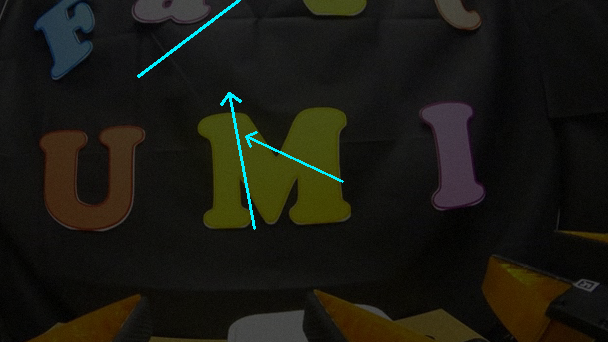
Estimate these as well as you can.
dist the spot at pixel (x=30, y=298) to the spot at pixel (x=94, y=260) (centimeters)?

28.6 cm

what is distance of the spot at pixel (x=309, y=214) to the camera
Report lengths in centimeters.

71.5 cm

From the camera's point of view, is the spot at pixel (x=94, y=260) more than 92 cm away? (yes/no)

no

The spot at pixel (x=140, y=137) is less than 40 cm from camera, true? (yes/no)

no

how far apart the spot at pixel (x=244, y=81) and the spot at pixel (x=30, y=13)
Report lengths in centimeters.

77.0 cm

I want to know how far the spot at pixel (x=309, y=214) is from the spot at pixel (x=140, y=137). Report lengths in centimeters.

44.3 cm

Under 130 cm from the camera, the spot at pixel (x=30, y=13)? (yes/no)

yes

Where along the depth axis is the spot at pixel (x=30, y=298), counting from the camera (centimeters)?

54.7 cm

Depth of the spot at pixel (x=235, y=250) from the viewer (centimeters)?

67.3 cm

